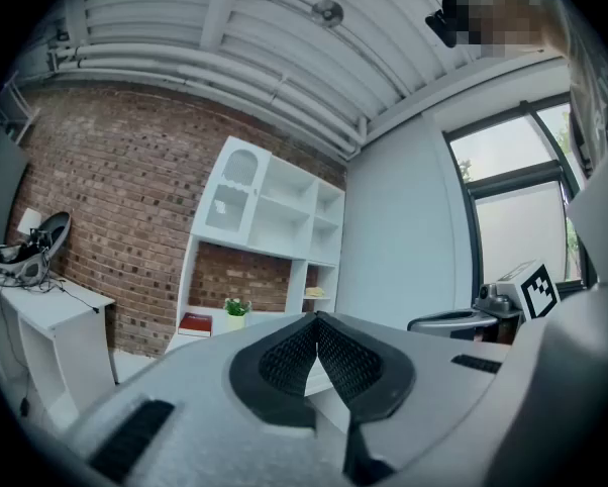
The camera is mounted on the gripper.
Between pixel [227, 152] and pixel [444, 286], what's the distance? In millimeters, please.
1560 millimeters
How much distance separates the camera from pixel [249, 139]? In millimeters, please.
1186 millimeters
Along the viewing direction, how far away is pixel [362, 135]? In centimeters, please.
129.8 centimeters
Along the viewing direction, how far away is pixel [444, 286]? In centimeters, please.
71.1 centimeters
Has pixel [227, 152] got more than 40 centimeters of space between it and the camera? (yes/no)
yes
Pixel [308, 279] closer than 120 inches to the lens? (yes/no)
yes
